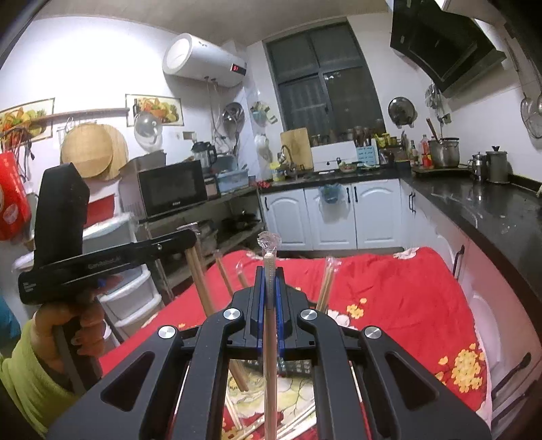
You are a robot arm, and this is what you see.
| depth to the microwave | 1.06 m. |
| measured distance the surface at x=243, y=191 to the surface at x=262, y=71 | 1.63 m. |
| camera-to-surface at x=393, y=303 distance | 0.38 m. |
